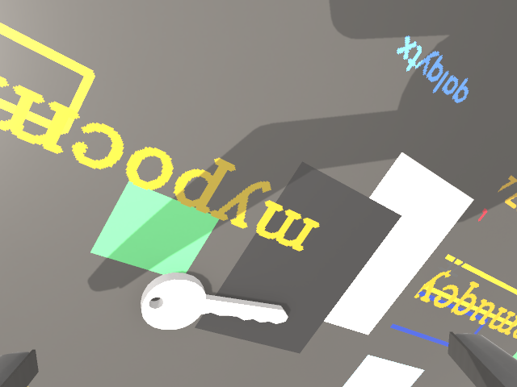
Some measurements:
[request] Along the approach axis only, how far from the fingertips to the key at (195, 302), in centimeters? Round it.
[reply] Roughly 3 cm ahead of the tips.
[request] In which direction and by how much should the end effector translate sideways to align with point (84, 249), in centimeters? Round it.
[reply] About 4 cm to the left.
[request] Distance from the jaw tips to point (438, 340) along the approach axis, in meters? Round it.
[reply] Around 0.07 m to go.
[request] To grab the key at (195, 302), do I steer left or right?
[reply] The answer is left.
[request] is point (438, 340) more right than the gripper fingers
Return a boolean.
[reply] True
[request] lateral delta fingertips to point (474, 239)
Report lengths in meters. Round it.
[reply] Around 0.09 m to the right.
